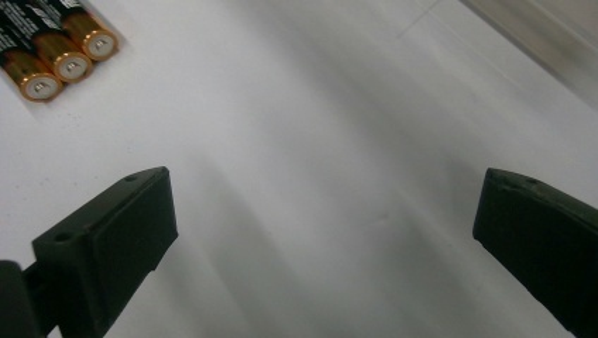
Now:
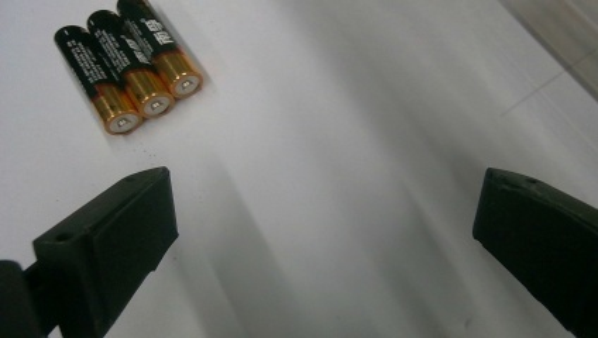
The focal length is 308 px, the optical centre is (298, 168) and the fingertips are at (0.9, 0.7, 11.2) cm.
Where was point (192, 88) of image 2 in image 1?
[108, 48]
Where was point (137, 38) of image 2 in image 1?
[44, 6]
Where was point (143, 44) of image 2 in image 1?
[50, 11]
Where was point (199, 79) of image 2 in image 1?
[113, 39]
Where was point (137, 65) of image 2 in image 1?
[46, 30]
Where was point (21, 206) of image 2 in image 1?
out of view
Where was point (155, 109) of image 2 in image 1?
[72, 70]
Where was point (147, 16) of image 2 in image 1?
out of view
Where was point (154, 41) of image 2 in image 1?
[60, 5]
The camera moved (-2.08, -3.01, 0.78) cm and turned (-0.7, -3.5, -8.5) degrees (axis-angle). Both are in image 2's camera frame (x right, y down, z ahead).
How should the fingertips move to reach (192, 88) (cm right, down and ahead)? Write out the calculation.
Match in image 1: (108, 48)
Lens distortion: small
With the camera's turn undone = (108, 48) rotated by (0.7, 3.5, 8.5) degrees = (151, 23)
Disparity in y = 23 − 88 = -65 px
Pixels from centre = 23 − 168 = -145 px
Depth = (focal length × move down − pixels from centre × move ahead) / disparity = (308 × (-3.01) − (-145) × 0.78) / (-65) = (-927.08 − (-113.1)) / (-65) = -813.98 / (-65) = 12.5 cm
Right of the camera = (x − centre x) × depth / focal length = (192 − 298) × 12.5 / 308 = -4.3 cm
Down from the camera = (y − centre y) × depth / focal length = (88 − 168) × 12.5 / 308 = -3.2 cm
From the fingertips = (right, down, depth) − fingertips = (-4.3, -3.2, 12.5) − (0.9, 0.7, 11.2) = (-5.2, -3.9, 1.3) cm
Would closing now pinch that exact spot? no
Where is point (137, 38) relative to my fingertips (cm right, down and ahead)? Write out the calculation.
Match in image 1: (44, 6)
Lens distortion: small
With the camera's turn undone = (44, 6) rotated by (0.7, 3.5, 8.5) degrees = (98, -25)
Disparity in y = -25 − 38 = -63 px
Pixels from centre = -25 − 168 = -193 px
Depth = (focal length × move down − pixels from centre × move ahead) / disparity = (308 × (-3.01) − (-193) × 0.78) / (-63) = (-927.08 − (-150.54)) / (-63) = -776.54 / (-63) = 12.3 cm
Right of the camera = (x − centre x) × depth / focal length = (137 − 298) × 12.3 / 308 = -6.4 cm
Down from the camera = (y − centre y) × depth / focal length = (38 − 168) × 12.3 / 308 = -5.2 cm
From the fingertips = (right, down, depth) − fingertips = (-6.4, -5.2, 12.3) − (0.9, 0.7, 11.2) = (-7.3, -5.9, 1.1) cm
Would closing now pinch that exact spot? no
